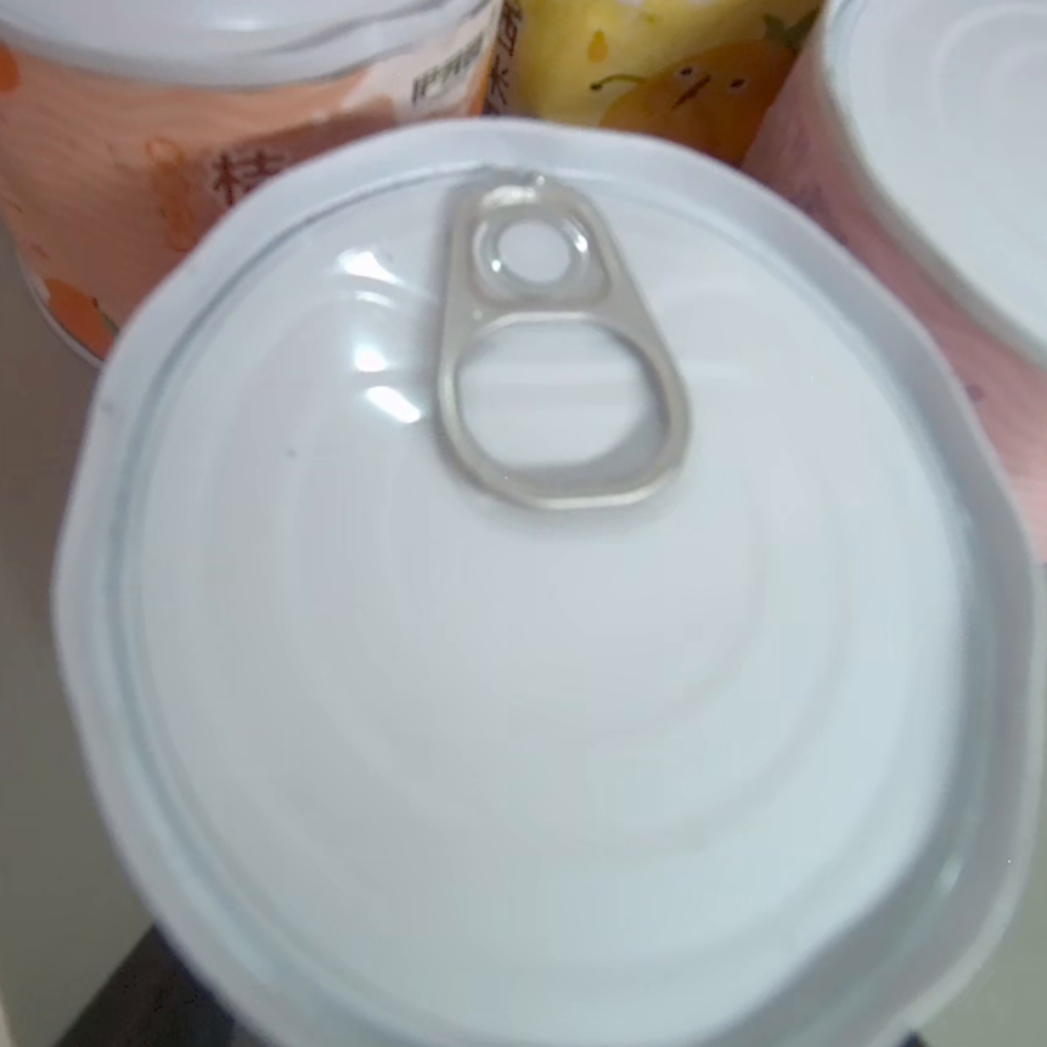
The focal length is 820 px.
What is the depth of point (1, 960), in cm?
9.6
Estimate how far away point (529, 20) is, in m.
0.126
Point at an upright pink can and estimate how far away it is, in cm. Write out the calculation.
Location: (546, 637)
Opposite edges: (52, 624), (1044, 663)
Apparent size = √((1044 − 52)² + (663 − 624)²) = 993 px
Real size ≈ 7.4 cm
Distance from the camera = focal length × real size / apparent size = 820 × 7.4 / 993 = 6.1 cm
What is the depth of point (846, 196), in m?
0.090
